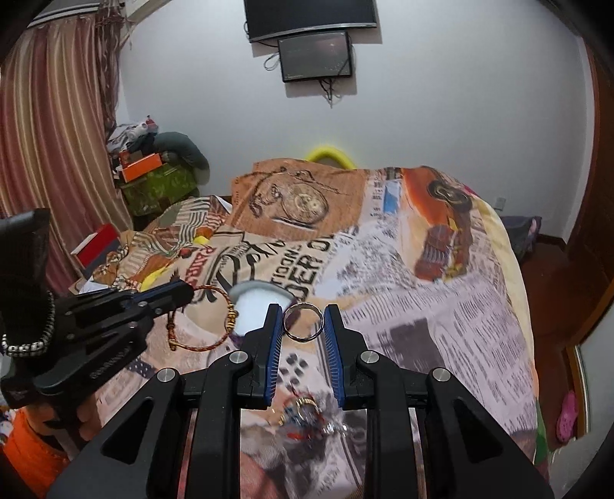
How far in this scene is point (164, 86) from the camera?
1.27m

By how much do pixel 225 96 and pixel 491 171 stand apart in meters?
1.81

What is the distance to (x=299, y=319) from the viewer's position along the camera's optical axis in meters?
0.32

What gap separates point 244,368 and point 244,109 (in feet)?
5.30

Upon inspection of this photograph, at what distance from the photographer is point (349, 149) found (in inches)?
52.22

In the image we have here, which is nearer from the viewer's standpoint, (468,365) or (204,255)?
(468,365)

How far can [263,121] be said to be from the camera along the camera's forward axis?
134.4 cm

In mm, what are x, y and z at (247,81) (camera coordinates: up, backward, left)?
(1090, -1187, 329)

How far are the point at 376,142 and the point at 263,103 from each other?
2.429ft

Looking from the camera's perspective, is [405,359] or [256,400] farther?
[405,359]

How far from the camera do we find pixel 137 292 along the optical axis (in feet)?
0.52

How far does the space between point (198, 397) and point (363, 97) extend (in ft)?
4.76

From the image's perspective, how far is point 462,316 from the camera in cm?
26.4

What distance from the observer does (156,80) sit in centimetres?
124.6

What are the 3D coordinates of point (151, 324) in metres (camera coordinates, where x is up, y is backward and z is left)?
(-0.050, -0.137, 0.103)

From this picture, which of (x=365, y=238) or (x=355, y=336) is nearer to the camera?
(x=355, y=336)

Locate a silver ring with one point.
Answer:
(302,320)

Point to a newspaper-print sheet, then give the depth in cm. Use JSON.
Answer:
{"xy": [422, 314], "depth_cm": 26.7}

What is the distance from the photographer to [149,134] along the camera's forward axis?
1.23 meters
